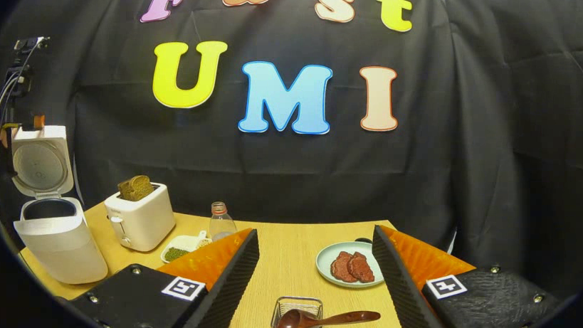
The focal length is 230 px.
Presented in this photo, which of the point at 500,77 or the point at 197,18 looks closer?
the point at 500,77

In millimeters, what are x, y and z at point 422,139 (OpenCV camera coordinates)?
(538, -100, 831)

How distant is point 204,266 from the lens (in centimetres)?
10.1

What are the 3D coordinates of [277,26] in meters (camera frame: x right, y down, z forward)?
(-0.074, -0.622, 0.770)

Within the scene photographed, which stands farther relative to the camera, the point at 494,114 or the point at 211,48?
the point at 211,48

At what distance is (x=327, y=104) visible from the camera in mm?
828

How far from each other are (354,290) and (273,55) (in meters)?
0.901

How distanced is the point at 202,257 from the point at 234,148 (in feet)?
2.509

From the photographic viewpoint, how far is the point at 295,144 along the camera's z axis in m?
0.849

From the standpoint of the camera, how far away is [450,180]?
2.489ft

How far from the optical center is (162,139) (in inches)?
32.52

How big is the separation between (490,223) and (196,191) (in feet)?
3.776

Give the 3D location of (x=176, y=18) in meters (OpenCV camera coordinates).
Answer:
(-0.544, -0.694, 0.714)

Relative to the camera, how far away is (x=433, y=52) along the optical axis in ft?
2.539

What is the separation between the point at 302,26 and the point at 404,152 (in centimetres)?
73.3

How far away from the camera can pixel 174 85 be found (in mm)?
780

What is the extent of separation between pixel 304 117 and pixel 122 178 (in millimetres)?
886

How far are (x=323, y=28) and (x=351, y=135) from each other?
1.718 feet

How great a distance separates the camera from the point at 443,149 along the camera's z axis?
0.776 metres

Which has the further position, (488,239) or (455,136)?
(455,136)

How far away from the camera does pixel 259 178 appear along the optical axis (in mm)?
868
